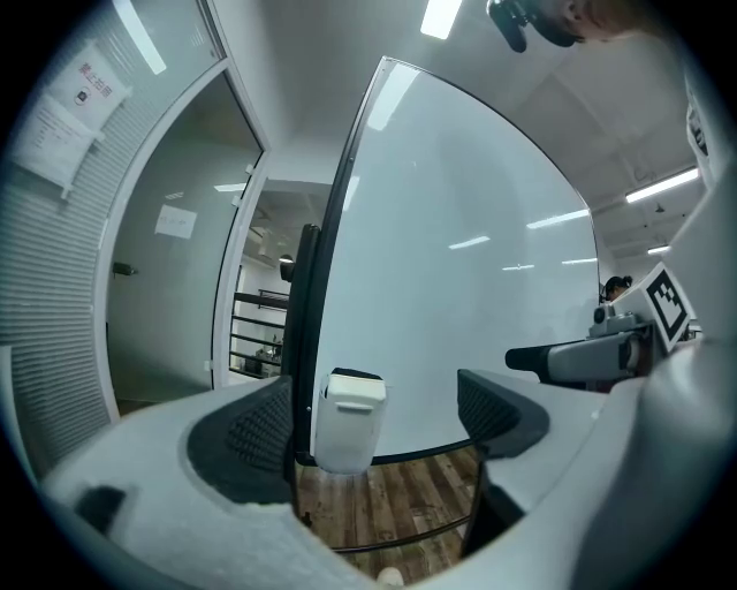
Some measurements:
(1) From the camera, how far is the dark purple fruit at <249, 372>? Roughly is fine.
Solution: I'd need a view that shows the dark purple fruit, and this one doesn't.
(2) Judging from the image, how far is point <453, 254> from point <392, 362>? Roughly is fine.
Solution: Around 18 cm.
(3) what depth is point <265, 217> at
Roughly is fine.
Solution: Around 315 cm.
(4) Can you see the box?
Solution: Yes.
